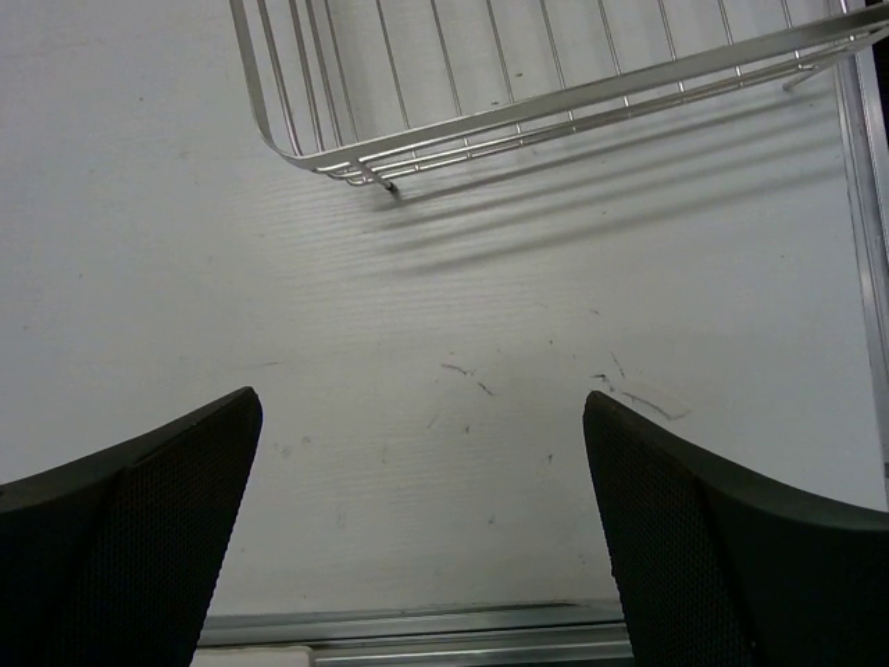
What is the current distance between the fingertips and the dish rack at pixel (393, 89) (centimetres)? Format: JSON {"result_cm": 25.4}
